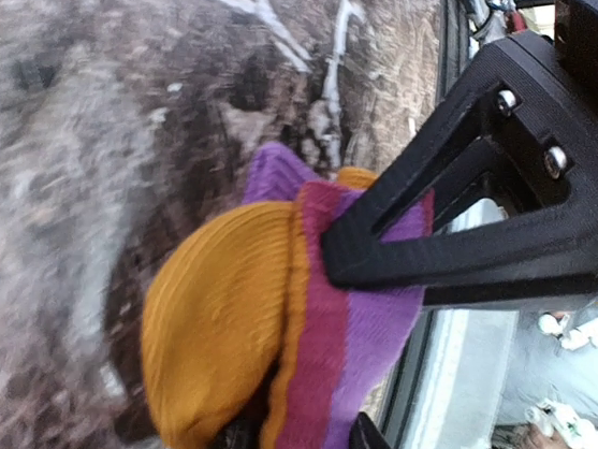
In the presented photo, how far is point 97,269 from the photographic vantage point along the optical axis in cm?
6.9

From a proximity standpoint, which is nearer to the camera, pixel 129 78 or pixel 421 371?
pixel 129 78

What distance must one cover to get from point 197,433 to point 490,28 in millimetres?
483

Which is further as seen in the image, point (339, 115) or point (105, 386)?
point (339, 115)

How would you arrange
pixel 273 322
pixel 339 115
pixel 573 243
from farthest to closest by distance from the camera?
pixel 339 115 → pixel 273 322 → pixel 573 243

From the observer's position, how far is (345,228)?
92mm

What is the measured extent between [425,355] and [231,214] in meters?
0.180

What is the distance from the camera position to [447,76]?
241 mm

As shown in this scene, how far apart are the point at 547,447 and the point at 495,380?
24.70 inches

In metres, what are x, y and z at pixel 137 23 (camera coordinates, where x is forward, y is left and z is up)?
(0.073, 0.038, 0.048)

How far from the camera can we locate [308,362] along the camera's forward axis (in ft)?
0.253

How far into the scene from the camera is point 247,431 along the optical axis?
2.99 inches

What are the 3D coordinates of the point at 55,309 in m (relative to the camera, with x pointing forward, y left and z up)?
(0.061, 0.049, -0.017)

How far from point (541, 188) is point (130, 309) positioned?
0.105 metres

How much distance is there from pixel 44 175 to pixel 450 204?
105 mm

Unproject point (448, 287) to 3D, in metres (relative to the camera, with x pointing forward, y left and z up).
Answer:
(0.093, -0.040, -0.017)

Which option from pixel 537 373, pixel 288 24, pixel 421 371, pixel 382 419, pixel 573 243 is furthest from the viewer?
pixel 537 373

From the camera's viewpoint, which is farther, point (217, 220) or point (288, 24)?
point (288, 24)

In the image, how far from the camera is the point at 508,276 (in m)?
0.073

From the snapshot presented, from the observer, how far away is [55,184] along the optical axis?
6.2cm

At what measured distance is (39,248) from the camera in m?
0.059

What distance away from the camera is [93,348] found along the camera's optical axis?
0.067 meters

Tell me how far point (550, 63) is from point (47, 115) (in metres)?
0.120
